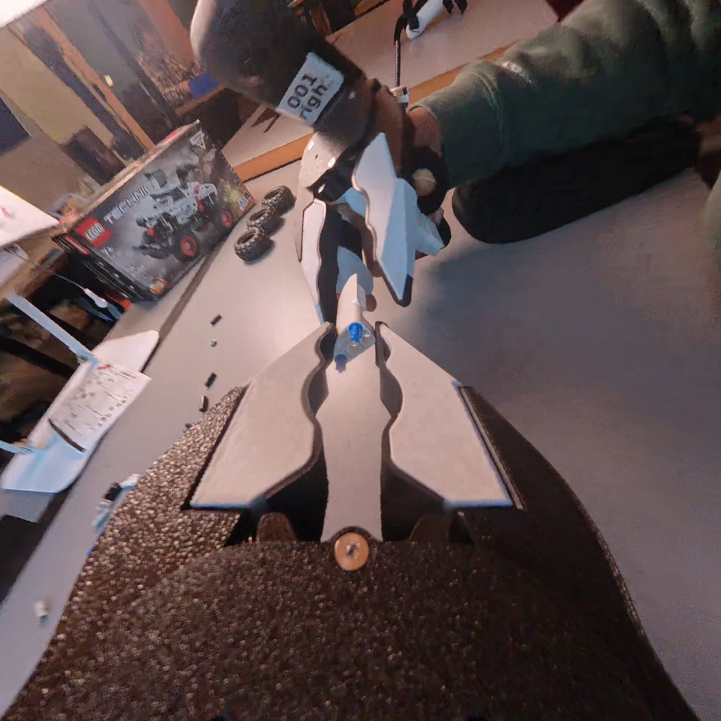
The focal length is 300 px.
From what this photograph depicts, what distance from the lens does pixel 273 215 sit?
475 mm

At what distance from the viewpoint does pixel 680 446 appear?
0.15 meters

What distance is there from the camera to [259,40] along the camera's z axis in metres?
0.16

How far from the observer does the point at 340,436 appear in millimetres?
233

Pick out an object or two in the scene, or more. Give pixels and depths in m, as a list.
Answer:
- lego box (156, 218): 0.478 m
- blue pin (354, 327): 0.131 m

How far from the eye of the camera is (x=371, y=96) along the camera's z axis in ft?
0.58

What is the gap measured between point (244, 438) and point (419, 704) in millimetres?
60

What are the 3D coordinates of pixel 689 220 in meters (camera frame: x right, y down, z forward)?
(0.236, -0.101, 0.218)

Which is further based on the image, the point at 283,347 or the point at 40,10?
the point at 40,10

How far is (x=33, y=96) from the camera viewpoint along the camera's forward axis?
9.793 feet

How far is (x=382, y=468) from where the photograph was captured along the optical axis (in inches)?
7.99

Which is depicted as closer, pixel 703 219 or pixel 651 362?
pixel 651 362

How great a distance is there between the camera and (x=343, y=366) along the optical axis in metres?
0.15

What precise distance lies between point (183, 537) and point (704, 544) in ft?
0.66

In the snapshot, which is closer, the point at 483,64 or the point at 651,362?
the point at 651,362

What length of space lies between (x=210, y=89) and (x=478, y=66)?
318.9cm

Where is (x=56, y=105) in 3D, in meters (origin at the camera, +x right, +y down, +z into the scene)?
(-3.128, -2.629, 3.116)

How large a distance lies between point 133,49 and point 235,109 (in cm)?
87.1
